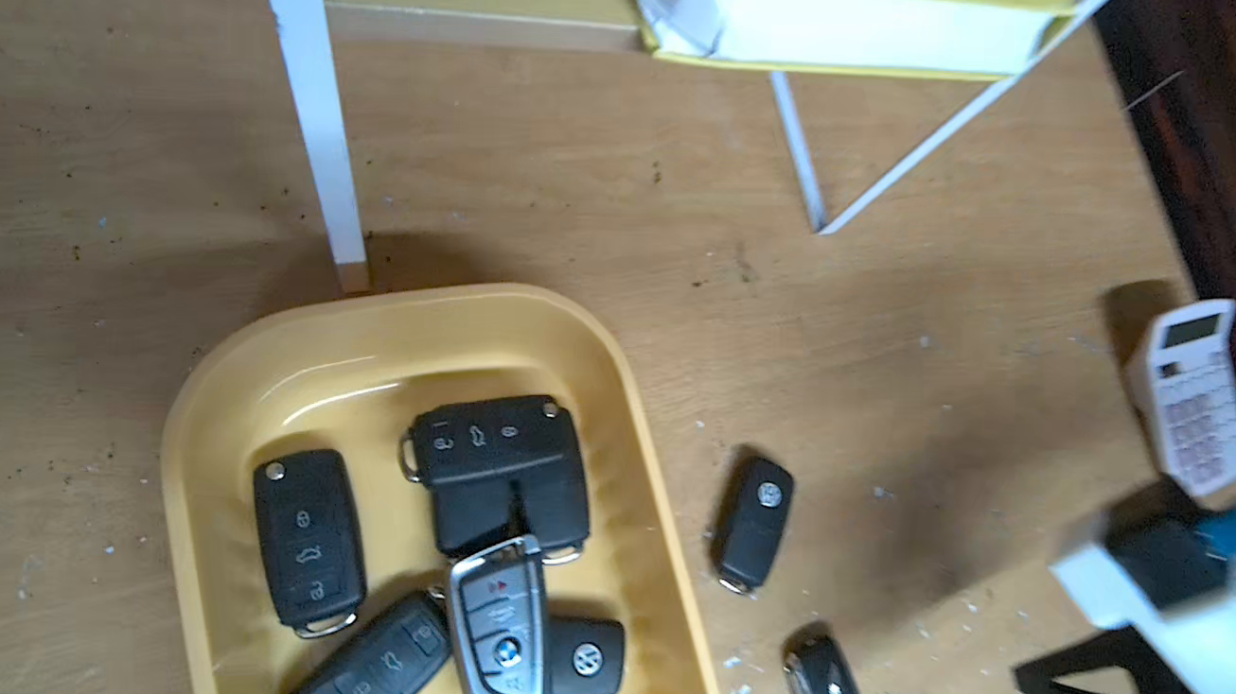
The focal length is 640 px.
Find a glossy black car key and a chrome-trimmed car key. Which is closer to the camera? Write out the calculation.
Glossy black car key: pixel (748, 540), depth ≈ 34.1 cm
Chrome-trimmed car key: pixel (495, 583), depth ≈ 27.0 cm
Compare the depths: 27.0 < 34.1
Answer: chrome-trimmed car key
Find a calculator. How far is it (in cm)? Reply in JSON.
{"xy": [1183, 378], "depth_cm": 53.3}
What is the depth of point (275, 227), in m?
0.294
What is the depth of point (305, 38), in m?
0.160
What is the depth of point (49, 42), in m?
0.277
